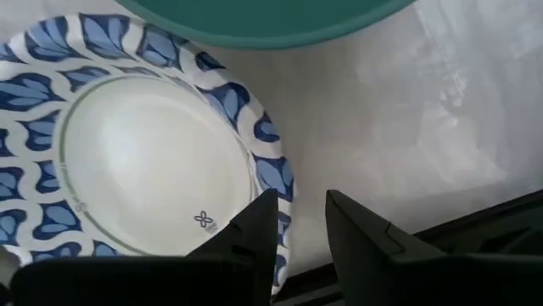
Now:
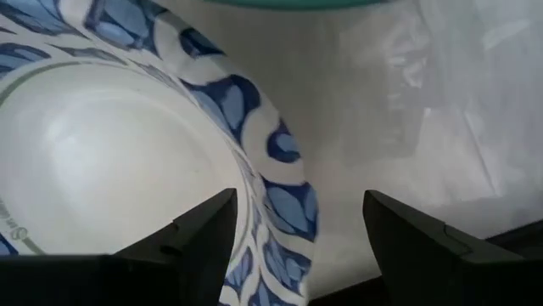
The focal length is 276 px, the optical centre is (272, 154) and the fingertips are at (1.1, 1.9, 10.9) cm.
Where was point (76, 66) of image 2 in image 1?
[126, 79]
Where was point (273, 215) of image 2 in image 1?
[262, 183]
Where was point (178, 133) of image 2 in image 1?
[195, 127]
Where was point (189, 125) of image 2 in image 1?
[204, 121]
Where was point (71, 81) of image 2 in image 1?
[121, 89]
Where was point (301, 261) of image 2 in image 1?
[282, 217]
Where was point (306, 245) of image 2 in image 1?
[286, 204]
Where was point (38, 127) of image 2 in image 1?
[98, 125]
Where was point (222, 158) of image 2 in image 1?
[229, 146]
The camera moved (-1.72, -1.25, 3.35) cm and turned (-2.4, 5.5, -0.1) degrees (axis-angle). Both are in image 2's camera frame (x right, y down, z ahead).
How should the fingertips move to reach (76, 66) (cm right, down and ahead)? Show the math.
Same point in image 1: (126, 79)
Lens distortion: small
Without the rotation = (126, 79) rotated by (2.4, -5.5, 0.1) degrees = (88, 61)
Parallax in x = 88 - 76 = 12 px
Pixels from centre = 88 - 272 = -184 px
Depth = (focal length * move right - pixels from centre * move ahead) / parallax = (276 * (-1.72) - (-184) * 3.35) / 12 = (-474.72 - (-616.4)) / 12 = 141.68 / 12 = 11.8 cm
Right of the camera = (x - centre x) * depth / focal length = (76 - 272) * 11.8 / 276 = -8.4 cm
Down from the camera = (y - centre y) * depth / focal length = (66 - 154) * 11.8 / 276 = -3.8 cm
Offset = (right, down, depth) - fingertips = (-8.4, -3.8, 11.8) - (1.1, 1.9, 10.9) = (-9.5, -5.7, 0.9) cm
Would the fingertips close on that exact spot? no
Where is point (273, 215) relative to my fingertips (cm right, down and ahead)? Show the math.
Same point in image 1: (262, 183)
Lens distortion: small
Without the rotation = (262, 183) rotated by (2.4, -5.5, 0.1) degrees = (235, 171)
Parallax in y = 171 - 215 = -44 px
Pixels from centre = 171 - 154 = 17 px
Depth = (focal length * move down - pixels from centre * move ahead) / parallax = (276 * (-1.25) - 17 * 3.35) / (-44) = (-345 - 56.95) / (-44) = -401.95 / (-44) = 9.1 cm
Right of the camera = (x - centre x) * depth / focal length = (273 - 272) * 9.1 / 276 = 0.0 cm
Down from the camera = (y - centre y) * depth / focal length = (215 - 154) * 9.1 / 276 = 2.0 cm
Offset = (right, down, depth) - fingertips = (0.0, 2.0, 9.1) - (1.1, 1.9, 10.9) = (-1.1, 0.1, -1.8) cm
Would the fingertips close on that exact spot? yes
